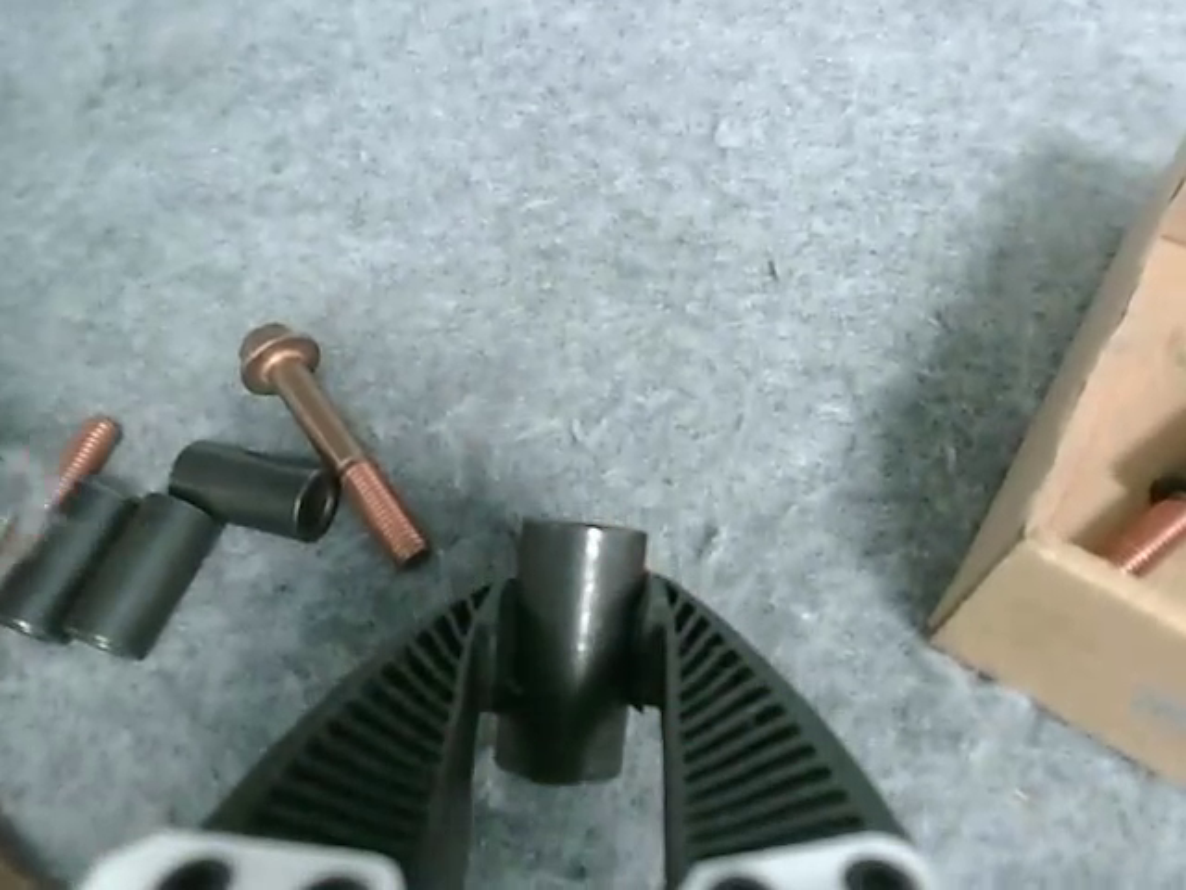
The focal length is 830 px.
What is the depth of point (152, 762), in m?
0.17
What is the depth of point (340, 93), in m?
0.28
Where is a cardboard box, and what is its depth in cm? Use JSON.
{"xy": [1068, 555], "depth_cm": 13.3}
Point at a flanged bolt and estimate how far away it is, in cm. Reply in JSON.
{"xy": [330, 442], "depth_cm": 19.9}
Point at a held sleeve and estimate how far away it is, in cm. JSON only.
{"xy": [566, 655], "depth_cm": 11.9}
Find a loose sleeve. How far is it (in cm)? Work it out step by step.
Pixel: (256, 488)
Endpoints: (245, 525), (263, 454)
Span in the image = √((263 - 245)² + (525 - 454)²) = 73 px
Real span ≈ 1.7 cm
Depth = focal length × real span / span in the image = 830 × 1.7 / 73 = 19.3 cm
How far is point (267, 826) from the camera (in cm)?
7.6
